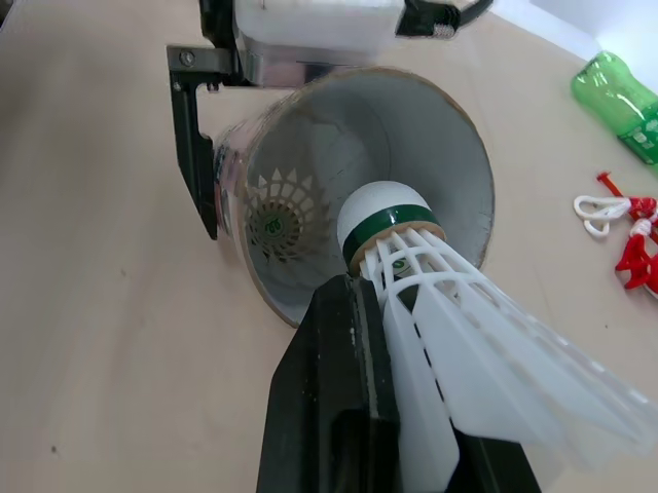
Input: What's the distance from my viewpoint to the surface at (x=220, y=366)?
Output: About 194 mm.
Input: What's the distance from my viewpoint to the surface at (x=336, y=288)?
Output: About 74 mm.
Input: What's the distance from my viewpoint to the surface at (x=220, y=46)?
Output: About 165 mm.
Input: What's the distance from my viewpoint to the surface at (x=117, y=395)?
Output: About 172 mm.
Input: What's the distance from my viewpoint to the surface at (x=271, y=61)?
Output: About 117 mm.
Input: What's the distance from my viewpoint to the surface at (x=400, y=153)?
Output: About 143 mm.
